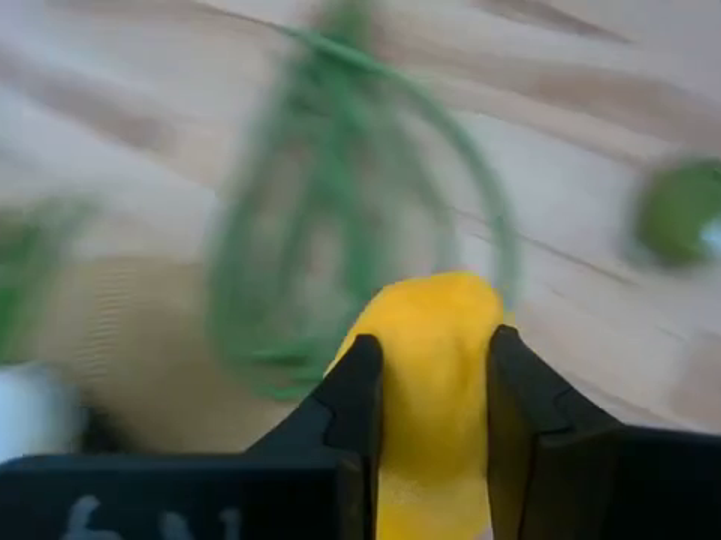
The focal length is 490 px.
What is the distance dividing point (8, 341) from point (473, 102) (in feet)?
1.32

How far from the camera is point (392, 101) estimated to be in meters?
0.31

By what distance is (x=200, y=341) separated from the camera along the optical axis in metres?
0.33

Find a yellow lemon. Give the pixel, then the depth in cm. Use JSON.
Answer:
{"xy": [434, 338], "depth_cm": 9.7}

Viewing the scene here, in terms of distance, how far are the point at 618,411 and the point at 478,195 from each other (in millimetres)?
135

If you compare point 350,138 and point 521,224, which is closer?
point 521,224

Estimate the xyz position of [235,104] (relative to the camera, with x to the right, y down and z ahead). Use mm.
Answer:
(-92, -122, 354)

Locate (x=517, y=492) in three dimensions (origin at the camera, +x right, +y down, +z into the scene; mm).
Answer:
(22, 32, 68)

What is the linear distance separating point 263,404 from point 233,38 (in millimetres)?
271

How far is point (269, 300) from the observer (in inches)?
12.20

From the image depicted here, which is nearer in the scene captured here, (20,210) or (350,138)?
(350,138)

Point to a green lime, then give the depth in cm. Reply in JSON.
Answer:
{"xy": [694, 210], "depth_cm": 21.2}

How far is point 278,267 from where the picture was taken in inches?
12.30

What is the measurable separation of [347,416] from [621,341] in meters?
0.22

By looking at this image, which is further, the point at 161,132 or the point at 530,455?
the point at 161,132

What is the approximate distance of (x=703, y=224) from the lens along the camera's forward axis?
0.21 metres

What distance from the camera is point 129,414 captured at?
1.096ft

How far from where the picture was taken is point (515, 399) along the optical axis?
7.2 cm

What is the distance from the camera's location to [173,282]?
343mm
